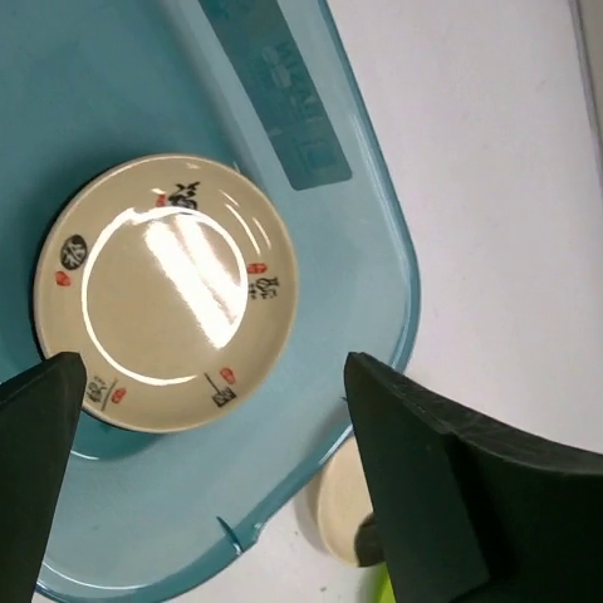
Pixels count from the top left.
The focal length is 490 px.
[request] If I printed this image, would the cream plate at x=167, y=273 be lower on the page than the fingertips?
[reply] No.
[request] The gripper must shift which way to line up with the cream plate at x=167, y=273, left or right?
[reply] Left, judging by the image.
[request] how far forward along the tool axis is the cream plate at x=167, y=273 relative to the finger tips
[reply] It's 10.7 centimeters.
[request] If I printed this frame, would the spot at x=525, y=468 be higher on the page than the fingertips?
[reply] No.
